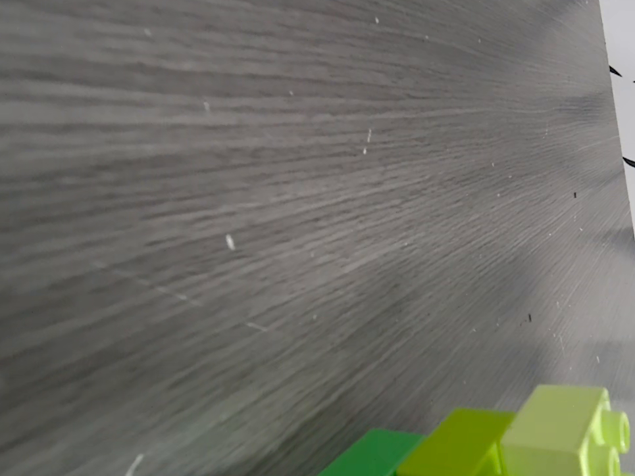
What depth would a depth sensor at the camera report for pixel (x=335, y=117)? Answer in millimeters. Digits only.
110
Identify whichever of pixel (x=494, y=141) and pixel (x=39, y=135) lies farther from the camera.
pixel (x=494, y=141)
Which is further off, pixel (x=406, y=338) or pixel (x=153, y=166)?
pixel (x=406, y=338)
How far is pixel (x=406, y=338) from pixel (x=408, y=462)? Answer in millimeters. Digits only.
38
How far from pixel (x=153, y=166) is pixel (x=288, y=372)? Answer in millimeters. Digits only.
43
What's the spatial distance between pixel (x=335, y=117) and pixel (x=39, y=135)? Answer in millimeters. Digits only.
60
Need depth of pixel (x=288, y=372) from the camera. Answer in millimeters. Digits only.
90
